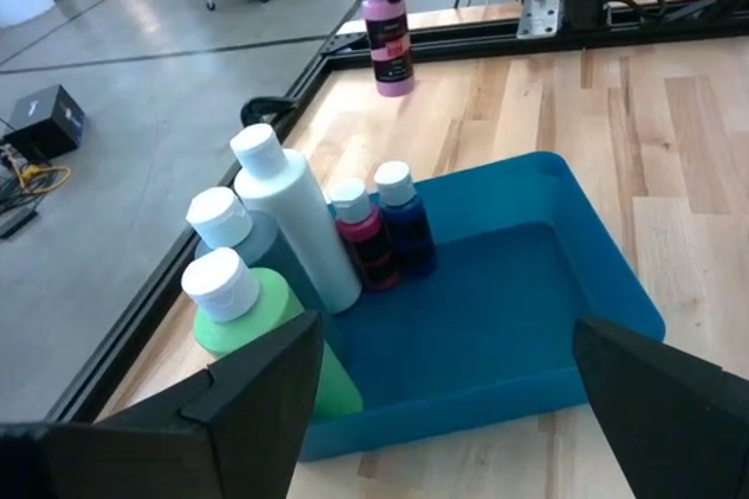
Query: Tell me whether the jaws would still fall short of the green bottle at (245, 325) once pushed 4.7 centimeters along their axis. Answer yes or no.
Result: yes
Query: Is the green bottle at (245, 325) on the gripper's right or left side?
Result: left
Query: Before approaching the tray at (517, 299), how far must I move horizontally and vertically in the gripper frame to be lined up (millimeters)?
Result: right 74 millimeters, down 98 millimeters
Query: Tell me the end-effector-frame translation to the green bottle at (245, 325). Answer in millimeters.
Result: left 85 millimeters, down 47 millimeters, forward 86 millimeters
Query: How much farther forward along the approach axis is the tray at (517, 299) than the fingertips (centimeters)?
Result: 22.1 centimeters
